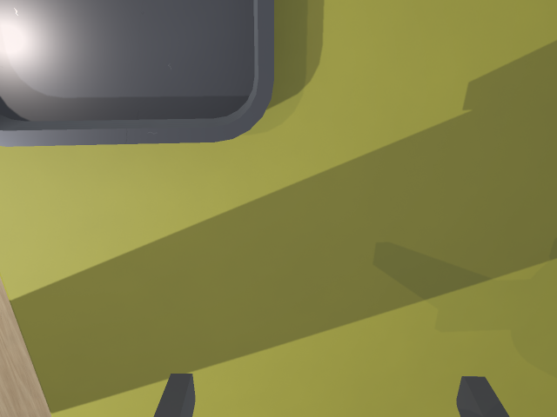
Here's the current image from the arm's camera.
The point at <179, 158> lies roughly 16.5 centimetres from the fingertips.
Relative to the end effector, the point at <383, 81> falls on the right.
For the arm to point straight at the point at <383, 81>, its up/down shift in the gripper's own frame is 5.5 centimetres up.
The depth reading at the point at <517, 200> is 29.5 centimetres.
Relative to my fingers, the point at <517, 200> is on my right.
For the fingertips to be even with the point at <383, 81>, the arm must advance 16.8 centimetres.
